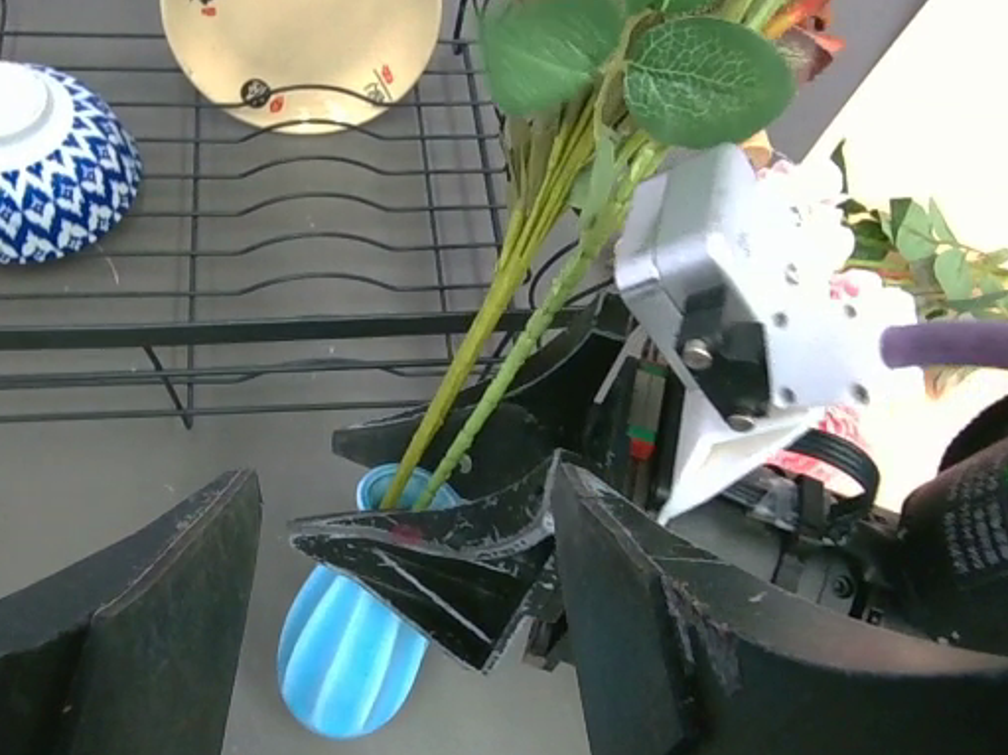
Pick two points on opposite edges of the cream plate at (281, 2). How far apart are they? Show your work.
Actual size ≈ 15.1 cm
Opposite edges: (164, 23), (438, 23)
Size in pixels = 438 - 164 = 274 px
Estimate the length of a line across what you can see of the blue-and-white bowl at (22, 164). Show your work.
Actual size ≈ 9.7 cm
Opposite edges: (24, 66), (24, 263)
Size in pixels = 263 - 66 = 197 px
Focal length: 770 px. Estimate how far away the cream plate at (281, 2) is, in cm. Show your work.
Depth = focal length * actual size / size in pixels = 770 * 15.1 / 274 = 42.4 cm
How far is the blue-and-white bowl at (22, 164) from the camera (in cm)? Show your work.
Depth = focal length * actual size / size in pixels = 770 * 9.7 / 197 = 37.9 cm
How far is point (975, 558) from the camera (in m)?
0.160
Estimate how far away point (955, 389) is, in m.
0.451
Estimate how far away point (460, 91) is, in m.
0.501
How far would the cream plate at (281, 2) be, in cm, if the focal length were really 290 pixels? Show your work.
Depth = focal length * actual size / size in pixels = 290 * 15.1 / 274 = 16.0 cm
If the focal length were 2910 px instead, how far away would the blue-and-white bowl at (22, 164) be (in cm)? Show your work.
Depth = focal length * actual size / size in pixels = 2910 * 9.7 / 197 = 143.3 cm
